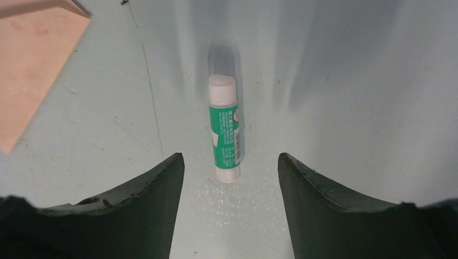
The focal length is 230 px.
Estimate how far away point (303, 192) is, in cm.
9.8
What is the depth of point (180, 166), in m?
0.138
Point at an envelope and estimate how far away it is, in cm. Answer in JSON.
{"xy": [43, 24], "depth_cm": 15.3}
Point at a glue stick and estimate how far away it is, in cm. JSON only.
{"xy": [221, 83], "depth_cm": 14.4}
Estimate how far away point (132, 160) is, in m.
0.199
